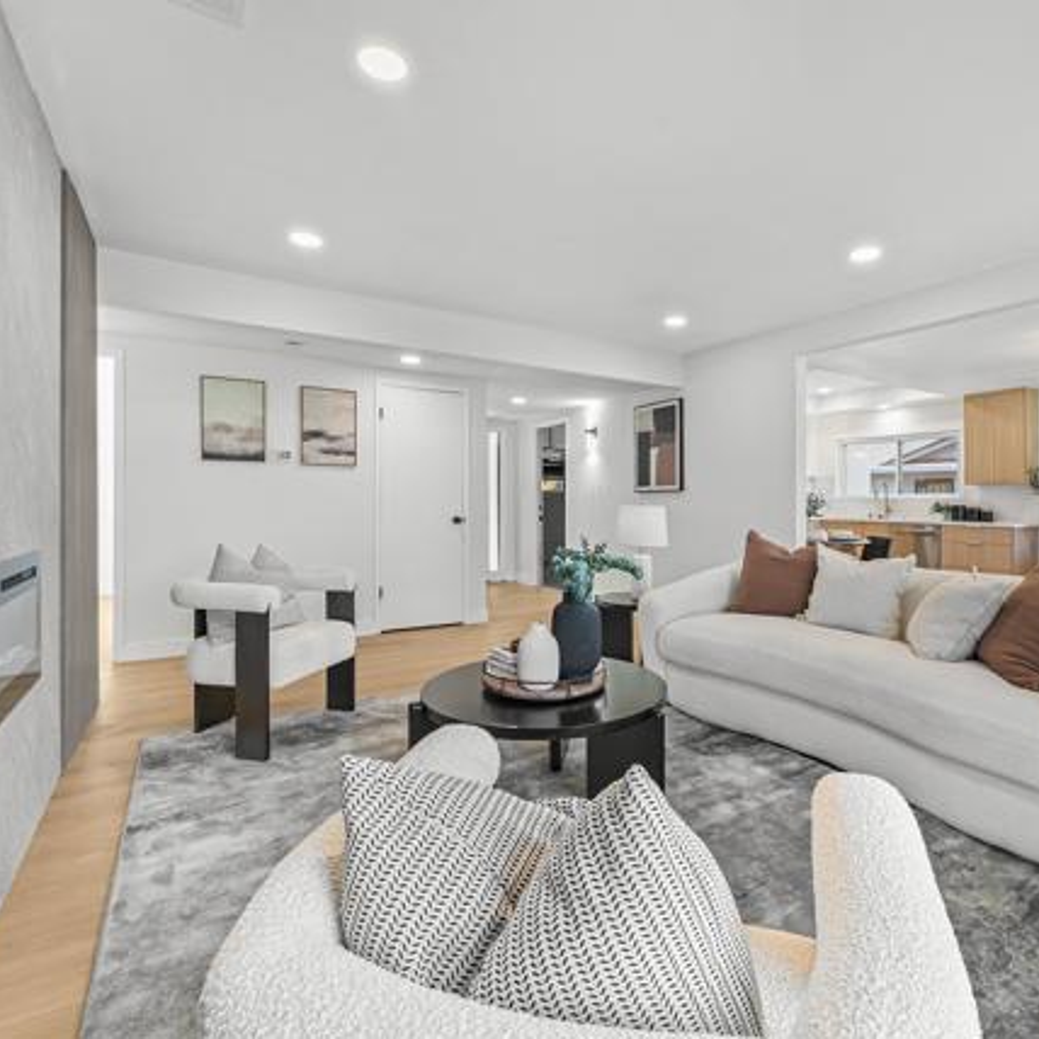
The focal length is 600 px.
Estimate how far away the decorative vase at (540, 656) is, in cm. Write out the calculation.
Edge pixels: (536, 621), (539, 690)
True size ≈ 25.0 cm
Size in pixels = √((539 − 536)² + (690 − 621)²) = 69 px
Distance from the camera = focal length × true size ÷ size in pixels = 600 × 25.0 ÷ 69 = 217.4 cm
